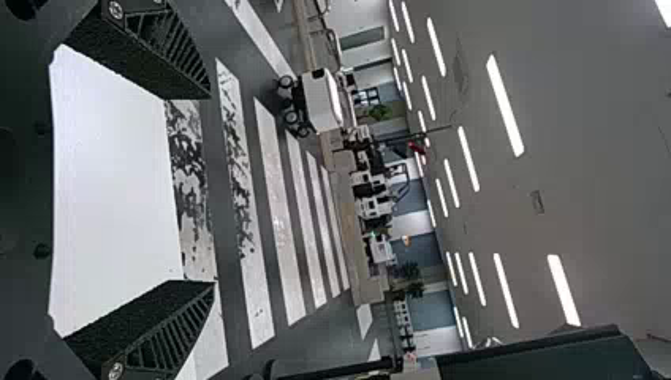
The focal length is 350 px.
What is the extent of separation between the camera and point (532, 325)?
15.948 feet

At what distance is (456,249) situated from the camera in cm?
1012.0

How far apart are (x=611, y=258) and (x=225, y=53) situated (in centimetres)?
363.7

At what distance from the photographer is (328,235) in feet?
17.913

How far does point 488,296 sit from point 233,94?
22.037 feet

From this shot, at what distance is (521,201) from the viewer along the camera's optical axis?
169.81 inches

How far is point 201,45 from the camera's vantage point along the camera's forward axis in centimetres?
261.0

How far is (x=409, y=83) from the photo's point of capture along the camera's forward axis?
11858 millimetres

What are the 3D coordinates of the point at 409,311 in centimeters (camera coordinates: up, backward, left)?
(-505.0, -1411.9, -280.5)

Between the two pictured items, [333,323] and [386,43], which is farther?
[386,43]

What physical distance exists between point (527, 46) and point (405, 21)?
727.0 centimetres

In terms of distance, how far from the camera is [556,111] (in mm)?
3027

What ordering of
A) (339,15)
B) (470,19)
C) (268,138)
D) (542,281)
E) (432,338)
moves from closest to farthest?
(268,138) → (542,281) → (470,19) → (339,15) → (432,338)

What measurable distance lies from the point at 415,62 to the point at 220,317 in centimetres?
914.7

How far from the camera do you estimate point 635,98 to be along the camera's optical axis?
81.96 inches

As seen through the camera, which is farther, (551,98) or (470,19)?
(470,19)

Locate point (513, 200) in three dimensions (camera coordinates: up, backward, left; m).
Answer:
(-0.158, -4.604, -2.321)

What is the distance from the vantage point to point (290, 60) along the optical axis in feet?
18.491

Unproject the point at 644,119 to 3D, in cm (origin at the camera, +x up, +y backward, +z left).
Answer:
(41.6, -205.4, -183.1)

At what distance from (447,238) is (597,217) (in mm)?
9108

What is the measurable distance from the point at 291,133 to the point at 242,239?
2446 millimetres

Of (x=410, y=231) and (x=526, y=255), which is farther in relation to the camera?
(x=410, y=231)

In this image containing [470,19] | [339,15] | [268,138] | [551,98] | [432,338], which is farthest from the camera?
[432,338]
